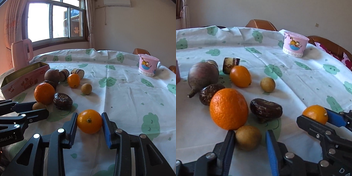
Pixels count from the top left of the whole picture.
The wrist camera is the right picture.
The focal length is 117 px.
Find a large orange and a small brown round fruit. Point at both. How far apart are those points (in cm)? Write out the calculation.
Large orange: pixel (229, 109), depth ≈ 11.1 cm
Small brown round fruit: pixel (248, 139), depth ≈ 10.6 cm
Difference in the image plane ≈ 3.4 cm
Depth difference = 11.1 - 10.6 = 0.5 cm
Distance = sqrt(difference in the image plane^2 + depth difference^2) = sqrt(3.4^2 + 0.5^2) = 3.4 cm
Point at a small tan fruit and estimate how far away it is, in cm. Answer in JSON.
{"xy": [268, 85], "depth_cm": 19.0}
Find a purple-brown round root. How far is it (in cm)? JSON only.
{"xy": [202, 75], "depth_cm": 14.5}
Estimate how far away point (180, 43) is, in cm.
30.7
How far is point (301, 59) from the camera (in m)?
0.389
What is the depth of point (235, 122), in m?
0.115
